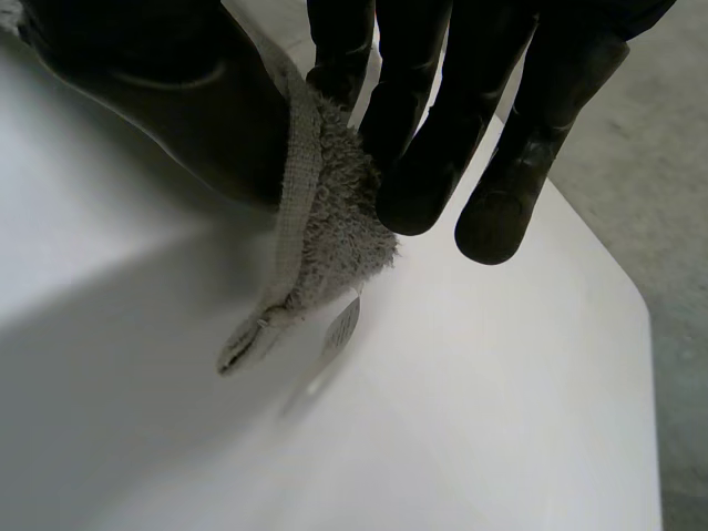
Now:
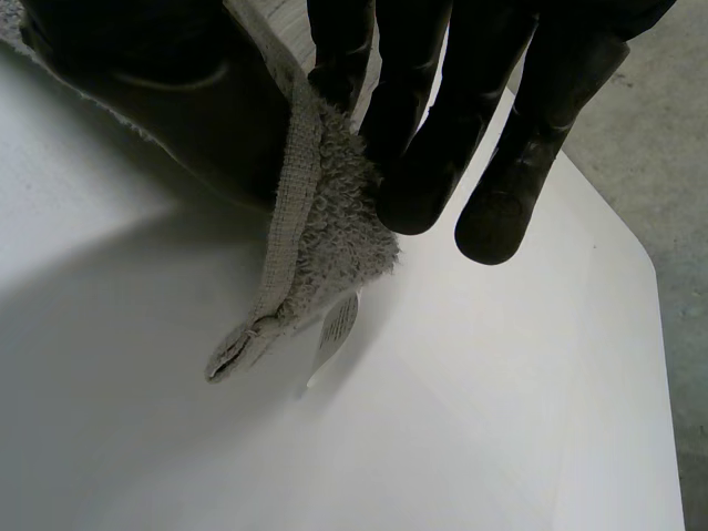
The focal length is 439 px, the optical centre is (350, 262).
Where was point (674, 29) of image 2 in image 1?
[668, 88]
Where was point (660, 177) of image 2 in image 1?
[655, 225]
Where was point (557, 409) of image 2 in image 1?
[542, 460]
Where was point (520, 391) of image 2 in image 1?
[506, 444]
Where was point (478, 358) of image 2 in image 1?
[468, 412]
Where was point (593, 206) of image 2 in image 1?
[589, 251]
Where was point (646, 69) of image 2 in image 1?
[642, 122]
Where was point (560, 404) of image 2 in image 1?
[544, 455]
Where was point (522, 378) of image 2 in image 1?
[509, 430]
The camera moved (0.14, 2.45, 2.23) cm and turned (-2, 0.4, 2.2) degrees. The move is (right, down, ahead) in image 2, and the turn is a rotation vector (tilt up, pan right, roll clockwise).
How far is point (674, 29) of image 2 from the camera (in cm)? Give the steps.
In image 1: (668, 88)
Lens distortion: small
With the camera's turn undone = (668, 88) rotated by (2, -0.4, -2.2) degrees = (661, 59)
Parallax in y = 59 − 29 = 30 px
Pixels from centre = 59 − 262 = -203 px
Depth = (focal length × move down − pixels from centre × move ahead) / parallax = (439 × 2.45 − (-203) × 2.23) / 30 = (1075.55 − (-452.69)) / 30 = 1528.24 / 30 = 50.9 cm
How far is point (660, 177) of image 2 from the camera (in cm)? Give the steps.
In image 1: (655, 225)
Lens distortion: small
With the camera's turn undone = (655, 225) rotated by (2, -0.4, -2.2) degrees = (650, 198)
Parallax in y = 198 − 177 = 21 px
Pixels from centre = 198 − 262 = -64 px
Depth = (focal length × move down − pixels from centre × move ahead) / parallax = (439 × 2.45 − (-64) × 2.23) / 21 = (1075.55 − (-142.72)) / 21 = 1218.27 / 21 = 58.0 cm
